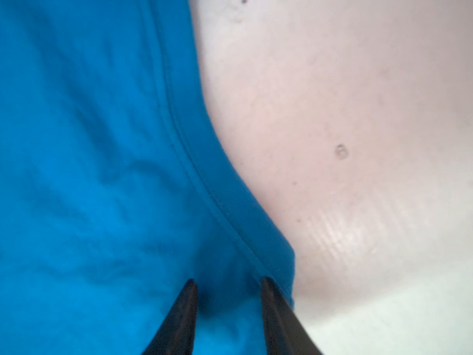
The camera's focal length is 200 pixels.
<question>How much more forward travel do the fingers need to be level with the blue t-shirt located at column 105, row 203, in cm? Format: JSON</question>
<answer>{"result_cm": 1.8}</answer>
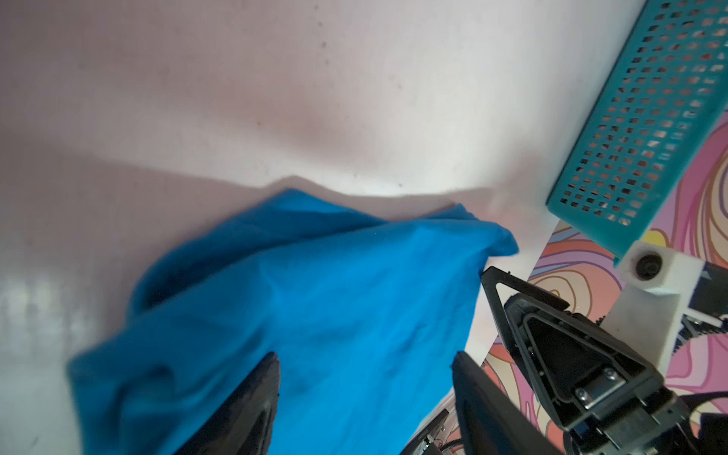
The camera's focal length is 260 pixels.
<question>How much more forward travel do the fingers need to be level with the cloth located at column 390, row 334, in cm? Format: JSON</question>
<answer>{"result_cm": 4.6}</answer>
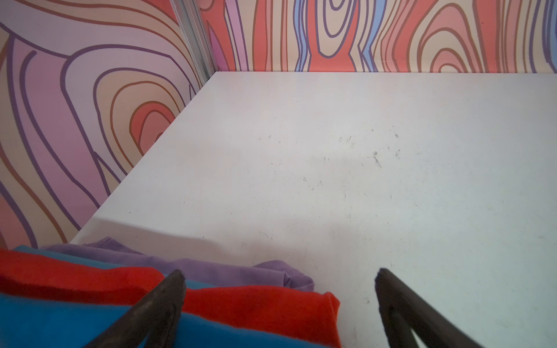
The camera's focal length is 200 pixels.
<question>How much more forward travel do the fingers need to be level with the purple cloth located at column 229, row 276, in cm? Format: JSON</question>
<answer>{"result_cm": 4.3}</answer>
